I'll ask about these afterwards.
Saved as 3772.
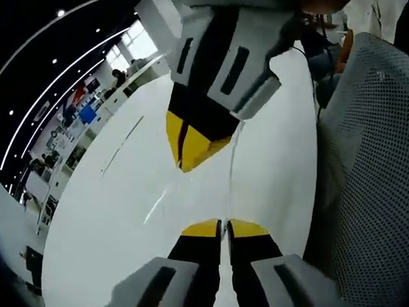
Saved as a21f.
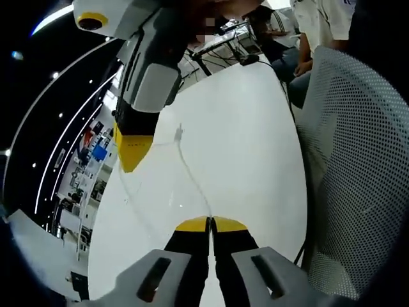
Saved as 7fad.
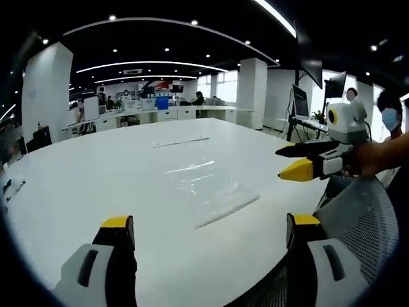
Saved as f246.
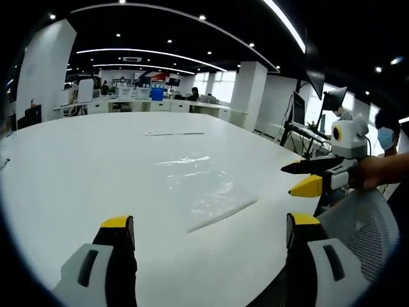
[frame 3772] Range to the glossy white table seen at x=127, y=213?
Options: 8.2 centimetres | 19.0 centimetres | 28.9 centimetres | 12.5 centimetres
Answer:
28.9 centimetres
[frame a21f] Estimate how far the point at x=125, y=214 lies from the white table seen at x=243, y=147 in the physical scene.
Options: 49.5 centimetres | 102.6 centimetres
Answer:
49.5 centimetres
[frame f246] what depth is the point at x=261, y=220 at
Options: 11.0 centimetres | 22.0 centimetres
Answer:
22.0 centimetres
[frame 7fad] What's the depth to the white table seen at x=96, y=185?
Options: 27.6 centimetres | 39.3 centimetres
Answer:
27.6 centimetres
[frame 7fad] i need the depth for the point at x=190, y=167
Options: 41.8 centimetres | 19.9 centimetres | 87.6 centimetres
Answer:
41.8 centimetres
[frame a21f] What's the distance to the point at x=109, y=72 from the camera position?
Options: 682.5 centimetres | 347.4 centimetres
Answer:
347.4 centimetres
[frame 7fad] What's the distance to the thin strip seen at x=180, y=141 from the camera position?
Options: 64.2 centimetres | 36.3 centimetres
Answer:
64.2 centimetres
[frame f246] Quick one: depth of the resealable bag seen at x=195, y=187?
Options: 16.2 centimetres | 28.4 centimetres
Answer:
28.4 centimetres
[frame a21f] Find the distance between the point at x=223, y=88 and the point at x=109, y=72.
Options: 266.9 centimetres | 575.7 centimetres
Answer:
575.7 centimetres
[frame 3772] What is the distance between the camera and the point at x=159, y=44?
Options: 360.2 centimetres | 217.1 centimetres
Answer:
360.2 centimetres
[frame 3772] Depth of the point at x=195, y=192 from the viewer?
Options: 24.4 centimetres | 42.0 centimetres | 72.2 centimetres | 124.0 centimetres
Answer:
24.4 centimetres
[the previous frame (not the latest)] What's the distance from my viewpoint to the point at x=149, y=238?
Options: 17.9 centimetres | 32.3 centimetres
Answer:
17.9 centimetres
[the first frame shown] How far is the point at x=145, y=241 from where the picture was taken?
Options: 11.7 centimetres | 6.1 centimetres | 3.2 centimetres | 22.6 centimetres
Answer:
22.6 centimetres
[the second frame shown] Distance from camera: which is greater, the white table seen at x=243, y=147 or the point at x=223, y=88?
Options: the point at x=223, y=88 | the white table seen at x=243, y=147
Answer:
the point at x=223, y=88
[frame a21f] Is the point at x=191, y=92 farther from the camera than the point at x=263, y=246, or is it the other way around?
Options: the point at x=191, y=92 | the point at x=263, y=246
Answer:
the point at x=191, y=92
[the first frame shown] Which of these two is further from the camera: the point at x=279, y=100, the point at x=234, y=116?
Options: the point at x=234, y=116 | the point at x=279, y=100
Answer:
the point at x=279, y=100
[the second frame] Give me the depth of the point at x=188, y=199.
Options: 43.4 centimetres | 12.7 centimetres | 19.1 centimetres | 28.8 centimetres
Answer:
28.8 centimetres
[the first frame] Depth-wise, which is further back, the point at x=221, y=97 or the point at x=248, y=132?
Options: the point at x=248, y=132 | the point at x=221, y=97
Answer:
the point at x=248, y=132
